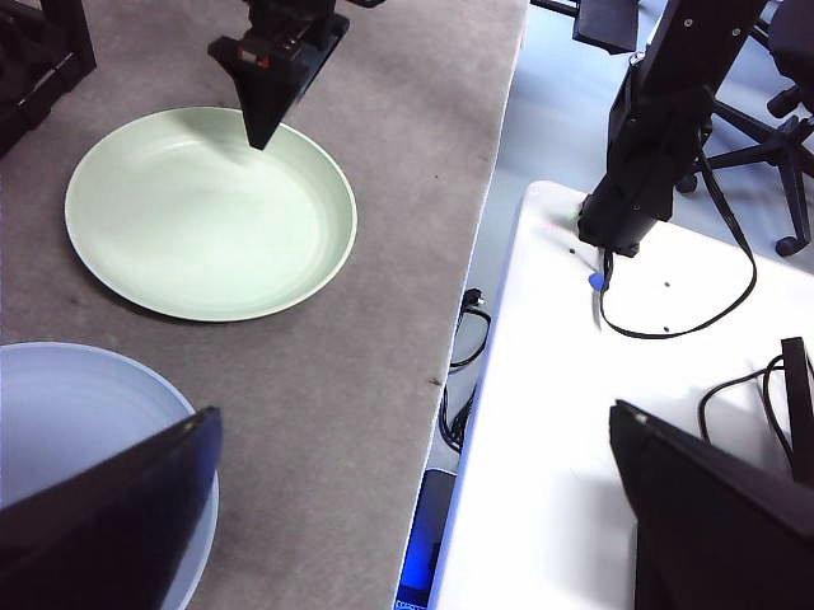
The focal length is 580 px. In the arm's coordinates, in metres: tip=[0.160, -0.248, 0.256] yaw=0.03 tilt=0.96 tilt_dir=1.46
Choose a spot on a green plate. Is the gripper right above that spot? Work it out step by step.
Green plate: at (205, 228)
Going straight down, the gripper lands at: (333, 587)
Offset right in the picture ≈ -0.117 m
Offset up in the picture ≈ 0.243 m
Picture right, in the arm's axes = (cos(yaw), sin(yaw)) = (cos(0.03), sin(0.03)) = (1.000, 0.030)
Picture up, in the arm's axes = (-sin(yaw), cos(yaw)) = (-0.030, 1.000)
Move = offset right × picture right + offset up × picture up = -0.117 × (1.000, 0.030) + 0.243 × (-0.030, 1.000) = (-0.124, 0.239) m
Goal = tip + move = (0.160, -0.248) + (-0.124, 0.239) = (0.036, -0.009) m
Distance to move = √((-0.124)² + 0.239²) = 0.269 m
Lined up (within 0.02 m)? 0.269 ≥ 0.02, so no
